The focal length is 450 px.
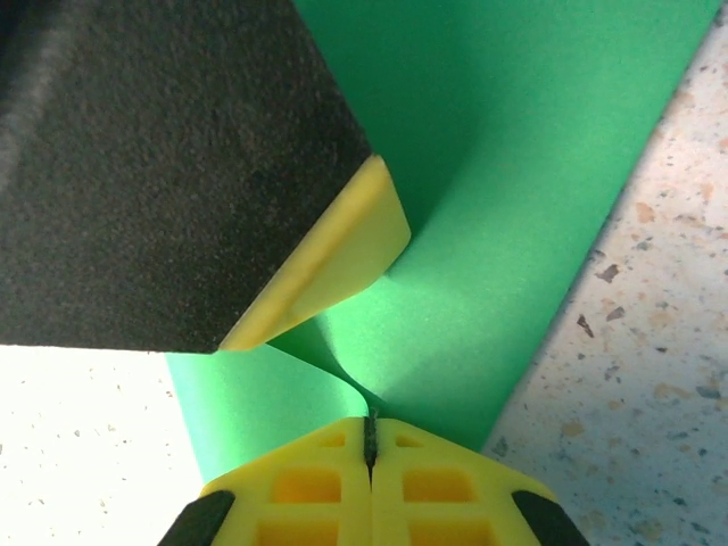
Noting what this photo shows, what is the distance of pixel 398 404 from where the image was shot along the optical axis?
0.094 meters

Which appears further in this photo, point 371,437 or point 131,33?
point 371,437

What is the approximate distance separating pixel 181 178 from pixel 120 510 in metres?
0.136

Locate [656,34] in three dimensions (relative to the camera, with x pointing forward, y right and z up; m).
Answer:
(0.073, 0.048, 0.040)

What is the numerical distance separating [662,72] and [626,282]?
35mm

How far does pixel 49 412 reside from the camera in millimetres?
152

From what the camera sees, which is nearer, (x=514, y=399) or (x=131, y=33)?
(x=131, y=33)

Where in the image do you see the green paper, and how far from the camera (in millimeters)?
[512, 159], 83 millimeters

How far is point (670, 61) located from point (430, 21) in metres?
0.044

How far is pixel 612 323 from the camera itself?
0.078 meters

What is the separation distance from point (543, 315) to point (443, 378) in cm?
2.3

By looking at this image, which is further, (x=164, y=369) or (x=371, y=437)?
(x=164, y=369)

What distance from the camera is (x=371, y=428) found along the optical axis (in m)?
0.084

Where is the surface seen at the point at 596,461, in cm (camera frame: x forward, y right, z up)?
(8.0, 4.2, -3.3)

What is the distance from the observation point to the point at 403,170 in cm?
9.2

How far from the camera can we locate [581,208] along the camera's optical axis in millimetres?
78

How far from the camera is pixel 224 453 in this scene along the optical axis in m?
0.113

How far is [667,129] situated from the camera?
73mm
